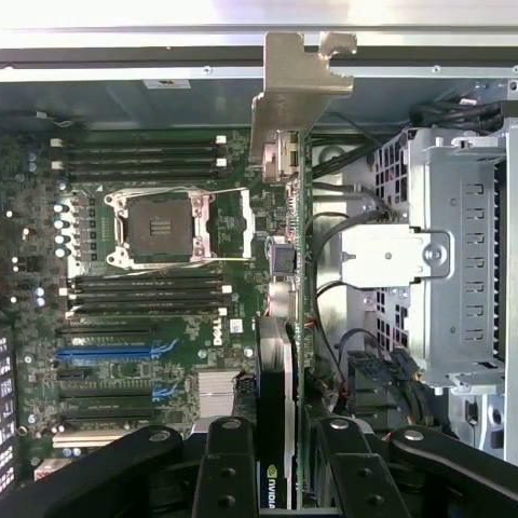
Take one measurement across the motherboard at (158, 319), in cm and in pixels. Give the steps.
True size ~ 29.2 cm
Edge pixels: (117, 132), (184, 432)
Size in the image = sqrt((184 - 117)**2 + (432 - 132)**2) = 307 px
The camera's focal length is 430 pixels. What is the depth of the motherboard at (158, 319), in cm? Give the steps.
Depth = focal length * true size / size in the image = 430 * 29.2 / 307 = 40.9 cm
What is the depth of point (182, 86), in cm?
28.5
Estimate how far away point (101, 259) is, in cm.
39.8
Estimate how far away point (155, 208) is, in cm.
39.5
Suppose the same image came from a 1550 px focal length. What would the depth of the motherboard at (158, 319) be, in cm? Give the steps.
Depth = focal length * true size / size in the image = 1550 * 29.2 / 307 = 147.4 cm
